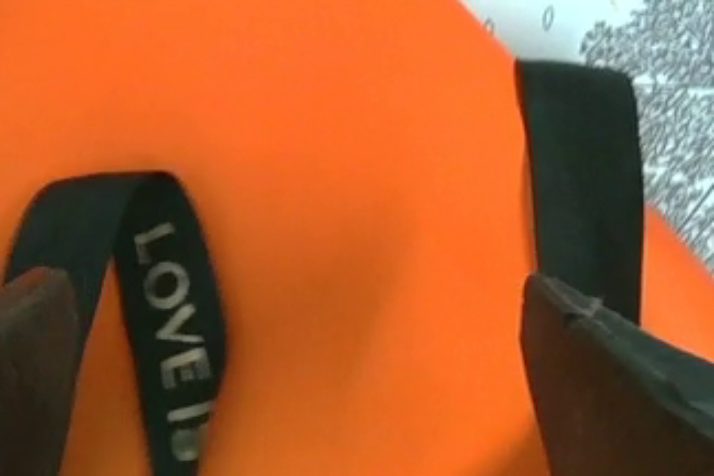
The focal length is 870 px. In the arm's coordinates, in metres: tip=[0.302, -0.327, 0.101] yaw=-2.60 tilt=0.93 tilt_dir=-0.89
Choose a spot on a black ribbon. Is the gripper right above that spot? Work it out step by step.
Black ribbon: pixel (168, 316)
Spot straight below the gripper: (334, 276)
Error right in the image ≈ -0.038 m
Error up in the image ≈ -0.010 m
Image right, in the arm's axes = (cos(yaw), sin(yaw)) = (cos(-2.60), sin(-2.60)) = (-0.857, -0.516)
Image up, in the arm's axes = (-sin(yaw), cos(yaw)) = (0.516, -0.857)
Move = error right × image right + error up × image up = -0.038 × (-0.857, -0.516) + (-0.010) × (0.516, -0.857) = (0.027, 0.028) m
New position = tip + move = (0.302, -0.327) + (0.027, 0.028) = (0.329, -0.299) m
Length of the move = √(0.027² + 0.028²) = 0.039 m
Lined up (within 0.02 m)? 0.039 ≥ 0.02, so no
